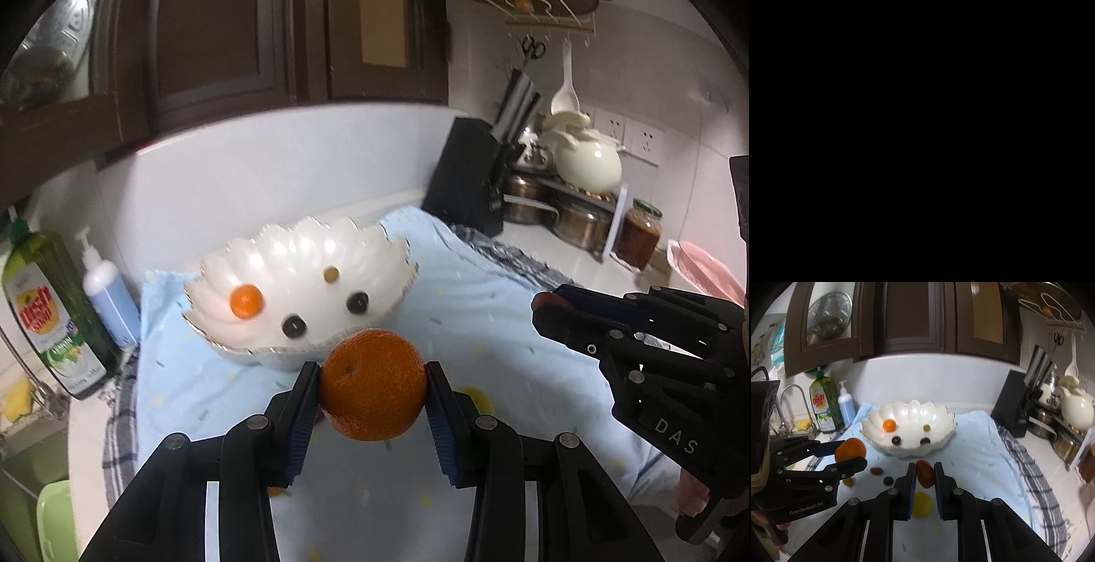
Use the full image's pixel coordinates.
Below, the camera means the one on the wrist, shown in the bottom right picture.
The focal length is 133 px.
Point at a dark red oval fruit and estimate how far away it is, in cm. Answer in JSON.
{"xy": [925, 473], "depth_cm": 11.5}
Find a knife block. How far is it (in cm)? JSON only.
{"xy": [1015, 411], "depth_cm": 36.5}
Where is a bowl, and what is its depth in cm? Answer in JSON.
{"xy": [944, 415], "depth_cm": 43.2}
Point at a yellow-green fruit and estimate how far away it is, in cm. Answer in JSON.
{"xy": [922, 504], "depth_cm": 19.1}
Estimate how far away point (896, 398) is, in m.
0.51
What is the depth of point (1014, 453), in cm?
34.0
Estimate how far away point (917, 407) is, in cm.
49.7
